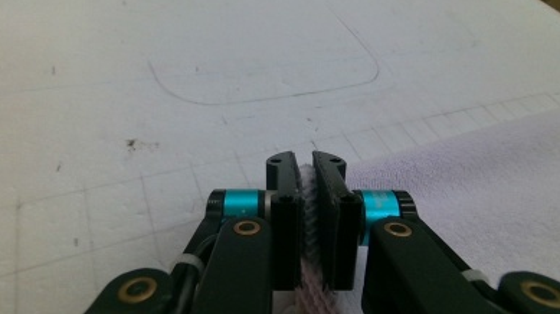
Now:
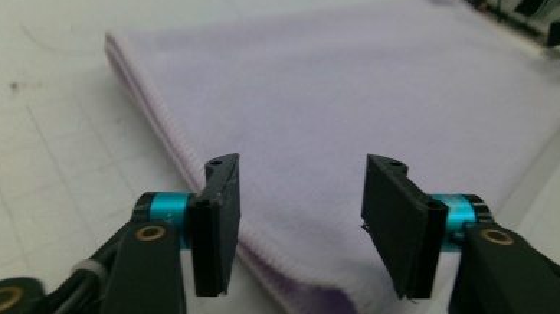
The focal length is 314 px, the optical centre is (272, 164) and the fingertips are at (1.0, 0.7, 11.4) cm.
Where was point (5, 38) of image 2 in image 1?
[130, 78]
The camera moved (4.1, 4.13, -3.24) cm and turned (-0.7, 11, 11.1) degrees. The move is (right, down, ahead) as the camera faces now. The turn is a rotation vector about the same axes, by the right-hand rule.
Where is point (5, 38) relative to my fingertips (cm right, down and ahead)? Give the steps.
In image 1: (130, 78)
Lens distortion: small
With the camera's turn undone = (130, 78) rotated by (0.7, -11, -11.1) degrees = (32, 102)
Disparity in y = 102 - 38 = 64 px
Pixels from centre = 102 - 164 = -62 px
Depth = (focal length * move down - pixels from centre * move ahead) / disparity = (314 * 4.13 - (-62) * (-3.24)) / 64 = (1296.82 - 200.88) / 64 = 1095.94 / 64 = 17.1 cm
Right of the camera ≈ -14.7 cm
Down from the camera ≈ -7.0 cm
Offset = (right, down, depth) - fingertips = (-14.7, -7.0, 17.1) - (1.0, 0.7, 11.4) = (-15.7, -7.7, 5.7) cm
Would the fingertips close on that exact spot? no
